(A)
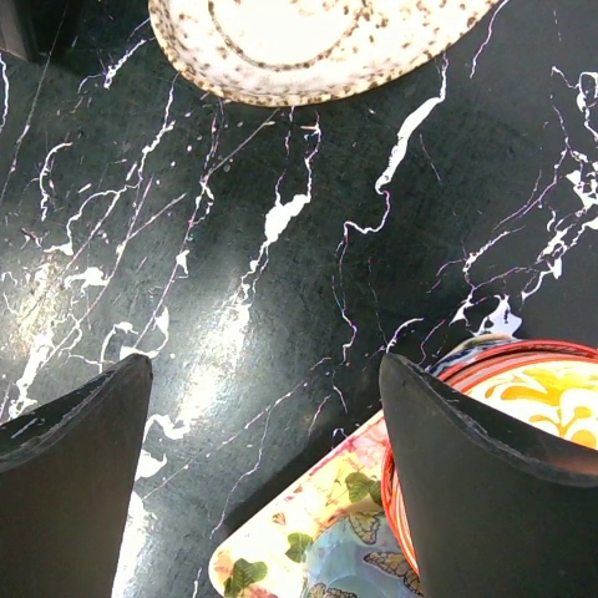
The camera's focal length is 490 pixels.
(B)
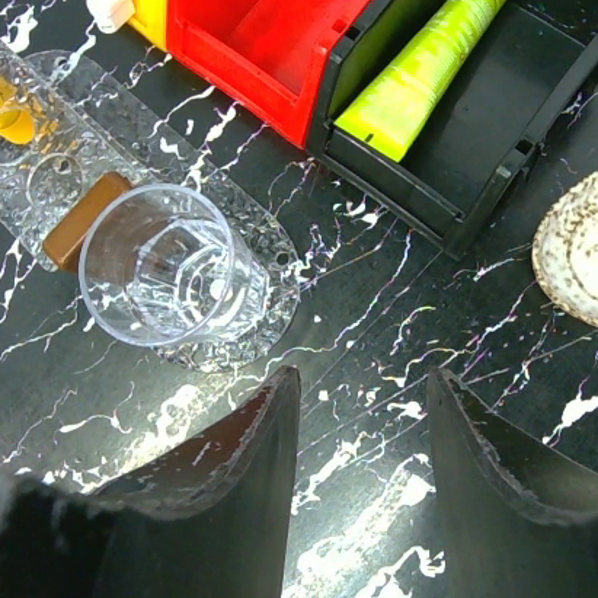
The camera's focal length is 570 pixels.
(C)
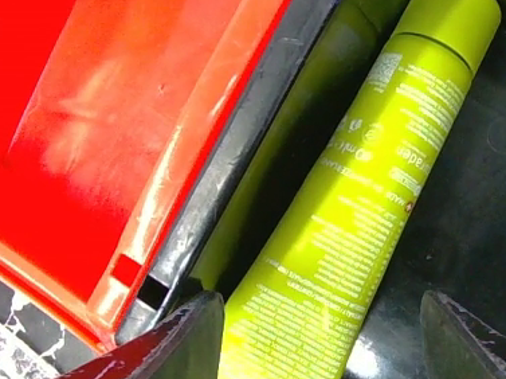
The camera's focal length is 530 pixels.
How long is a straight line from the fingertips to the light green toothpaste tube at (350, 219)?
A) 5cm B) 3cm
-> B
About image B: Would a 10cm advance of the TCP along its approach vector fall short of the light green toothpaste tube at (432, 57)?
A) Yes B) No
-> A
